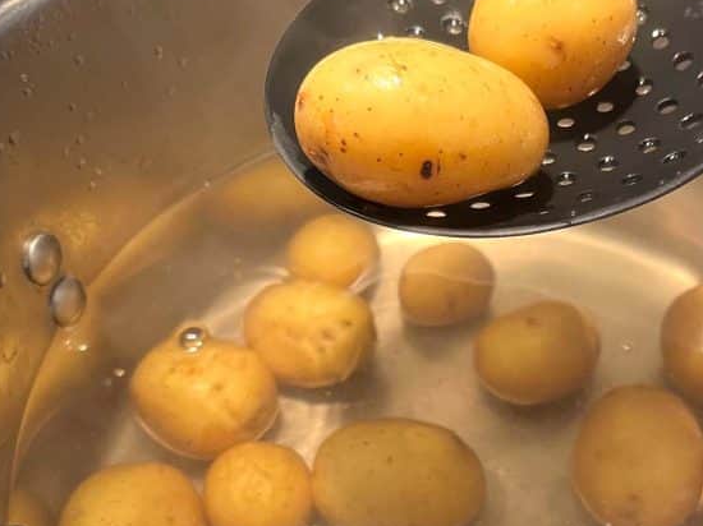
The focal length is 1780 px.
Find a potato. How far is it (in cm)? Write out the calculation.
Location: (418, 121)
Edge pixels: (294, 109), (547, 137)
Span in the image = √((547 - 294)² + (137 - 109)²) = 255 px
Actual span ≈ 5.8 cm
Depth = focal length × actual span / span in the image = 1780 × 5.8 / 255 = 40.5 cm
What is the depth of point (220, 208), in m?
0.560
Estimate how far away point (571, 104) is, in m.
0.445
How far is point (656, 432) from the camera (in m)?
0.473
